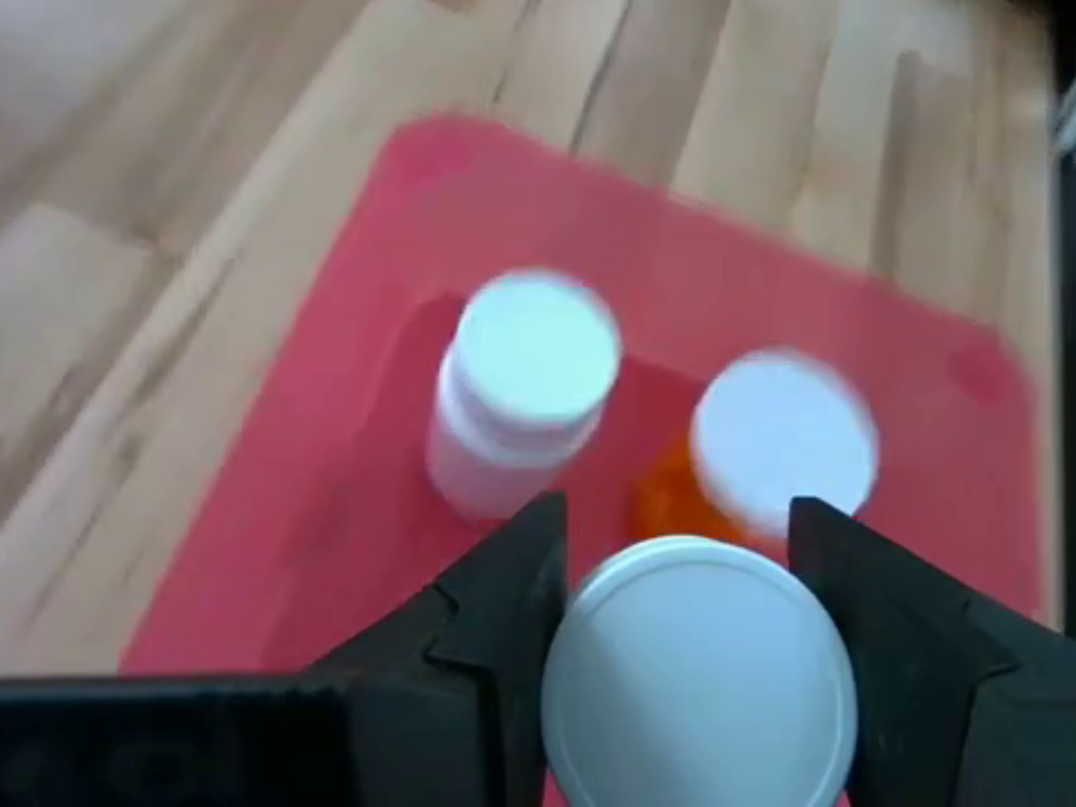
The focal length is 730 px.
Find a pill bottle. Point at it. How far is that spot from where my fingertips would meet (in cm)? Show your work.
Where the fingertips would meet: at (691, 537), depth ≈ 11.0 cm
Pill bottle: at (700, 669), depth ≈ 7.9 cm
Forward = object depth - fingertip depth = 7.9 - 11.0 = -3.1 cm
Right of the fingertips ≈ -0.2 cm
Down from the fingertips ≈ 0.9 cm
Straight-line distance = √(forward² + right² + down²) = √((-3.1)² + (-0.2)² + 0.9²) = 3.2 cm
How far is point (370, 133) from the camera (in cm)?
25.4
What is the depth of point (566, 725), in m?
0.077
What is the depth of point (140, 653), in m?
0.175
